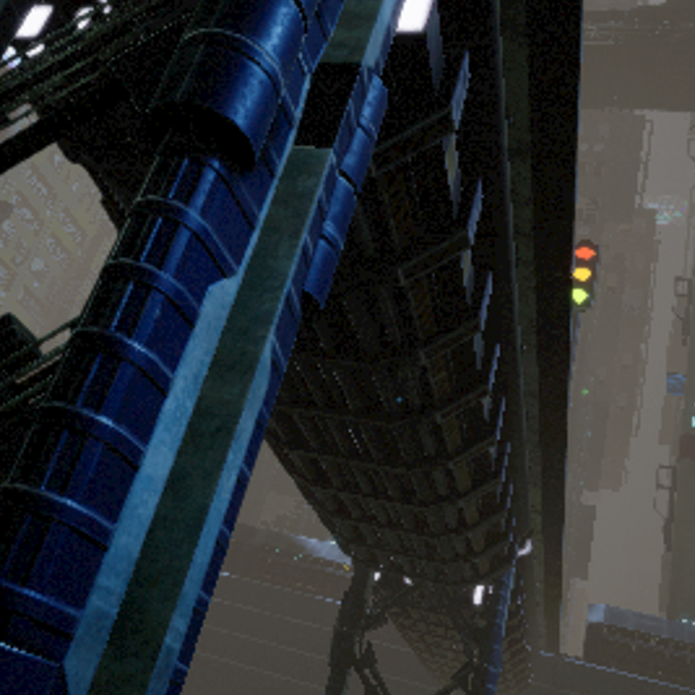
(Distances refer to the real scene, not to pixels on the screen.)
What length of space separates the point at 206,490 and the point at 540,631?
24.5 metres

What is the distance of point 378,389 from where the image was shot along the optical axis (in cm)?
857

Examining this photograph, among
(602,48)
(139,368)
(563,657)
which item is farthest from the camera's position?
(602,48)

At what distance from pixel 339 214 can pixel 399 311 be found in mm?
3719

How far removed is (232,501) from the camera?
10.4ft

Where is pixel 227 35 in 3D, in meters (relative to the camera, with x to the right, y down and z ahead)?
(-0.42, -1.08, 2.83)

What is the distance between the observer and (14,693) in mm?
1962

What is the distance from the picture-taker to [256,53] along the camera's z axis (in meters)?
2.85

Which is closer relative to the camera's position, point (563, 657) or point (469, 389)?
point (469, 389)

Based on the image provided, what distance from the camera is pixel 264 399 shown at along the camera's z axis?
3.33 m

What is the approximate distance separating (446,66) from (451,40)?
0.31 m

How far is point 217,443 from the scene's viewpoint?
306 centimetres

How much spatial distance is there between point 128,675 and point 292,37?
2.29m

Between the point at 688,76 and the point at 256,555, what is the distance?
93.4ft

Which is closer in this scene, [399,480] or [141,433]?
[141,433]

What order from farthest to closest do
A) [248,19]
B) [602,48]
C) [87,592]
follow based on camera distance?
[602,48], [248,19], [87,592]

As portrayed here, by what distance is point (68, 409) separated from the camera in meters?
2.30

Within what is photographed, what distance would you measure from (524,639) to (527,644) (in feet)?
4.40

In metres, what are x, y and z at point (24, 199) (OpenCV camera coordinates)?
(-28.69, -13.18, 71.55)

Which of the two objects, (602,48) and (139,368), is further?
(602,48)

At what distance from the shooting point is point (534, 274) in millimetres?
9467

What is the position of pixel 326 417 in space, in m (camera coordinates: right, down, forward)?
(-0.26, 0.77, 9.30)

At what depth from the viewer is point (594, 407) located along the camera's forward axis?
151 feet
